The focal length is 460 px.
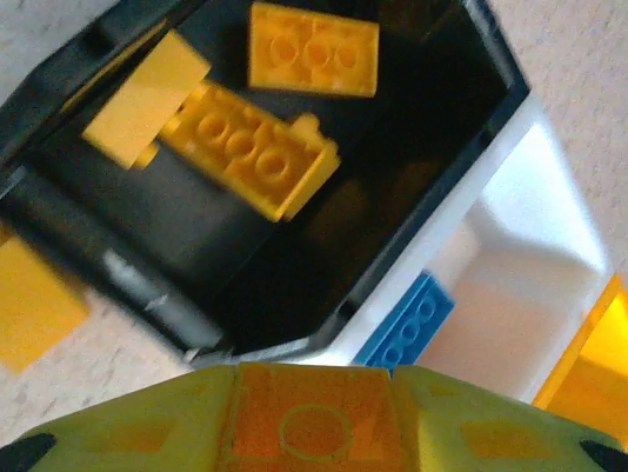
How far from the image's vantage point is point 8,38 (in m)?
0.164

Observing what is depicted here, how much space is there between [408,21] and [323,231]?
0.322ft

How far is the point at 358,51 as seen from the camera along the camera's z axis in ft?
0.682

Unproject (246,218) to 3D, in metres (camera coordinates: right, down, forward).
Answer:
(-0.033, -0.009, 0.220)

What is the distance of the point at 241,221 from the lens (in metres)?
0.219

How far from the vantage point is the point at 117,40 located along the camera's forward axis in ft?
0.372

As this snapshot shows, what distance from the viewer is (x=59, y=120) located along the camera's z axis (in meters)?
0.136

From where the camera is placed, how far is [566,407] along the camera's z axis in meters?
0.324

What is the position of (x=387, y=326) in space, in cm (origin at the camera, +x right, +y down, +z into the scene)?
(3.9, 4.8, 24.5)

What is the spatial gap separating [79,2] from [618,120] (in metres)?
0.389

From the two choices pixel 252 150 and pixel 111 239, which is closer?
pixel 111 239

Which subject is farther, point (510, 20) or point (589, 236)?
point (510, 20)

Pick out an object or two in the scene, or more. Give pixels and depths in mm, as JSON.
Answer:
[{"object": "black bin", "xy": [109, 260], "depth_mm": 157}]

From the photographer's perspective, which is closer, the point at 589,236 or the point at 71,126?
the point at 71,126

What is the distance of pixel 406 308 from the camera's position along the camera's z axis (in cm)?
25.5

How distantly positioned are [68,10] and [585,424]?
1.244 ft

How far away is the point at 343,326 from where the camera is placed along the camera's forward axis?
165mm
